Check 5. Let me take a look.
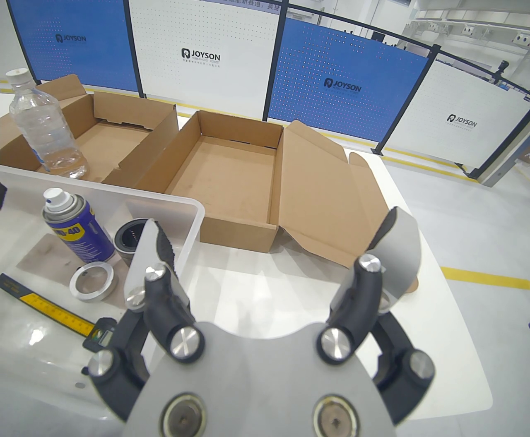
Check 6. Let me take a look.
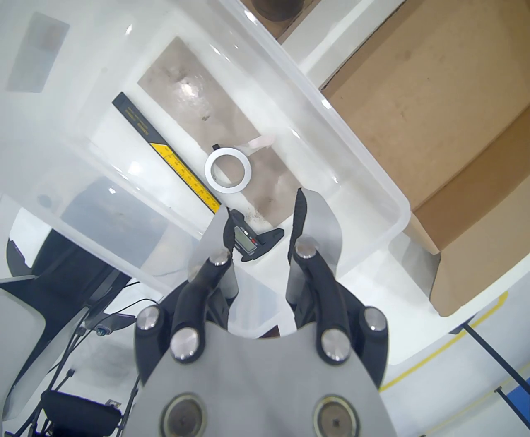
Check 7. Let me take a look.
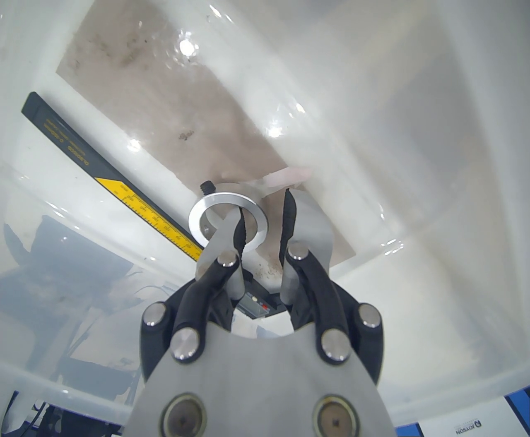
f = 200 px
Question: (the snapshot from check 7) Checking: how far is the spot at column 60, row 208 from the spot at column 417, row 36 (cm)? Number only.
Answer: 24.1

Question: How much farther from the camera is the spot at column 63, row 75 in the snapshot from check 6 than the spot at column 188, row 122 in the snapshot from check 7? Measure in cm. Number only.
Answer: 7.0

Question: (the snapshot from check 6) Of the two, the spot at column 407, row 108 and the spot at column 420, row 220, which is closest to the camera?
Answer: spot at column 407, row 108

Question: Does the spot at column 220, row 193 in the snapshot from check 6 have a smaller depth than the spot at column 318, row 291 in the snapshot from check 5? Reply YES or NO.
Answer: YES

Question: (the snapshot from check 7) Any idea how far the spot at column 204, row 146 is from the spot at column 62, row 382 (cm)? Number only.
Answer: 15.1

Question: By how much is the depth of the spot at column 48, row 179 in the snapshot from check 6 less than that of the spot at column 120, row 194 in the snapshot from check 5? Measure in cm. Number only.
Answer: 7.3

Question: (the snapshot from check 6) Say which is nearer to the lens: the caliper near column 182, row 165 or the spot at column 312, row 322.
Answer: spot at column 312, row 322

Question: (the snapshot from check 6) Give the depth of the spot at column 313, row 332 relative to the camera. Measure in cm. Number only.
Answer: 6.2

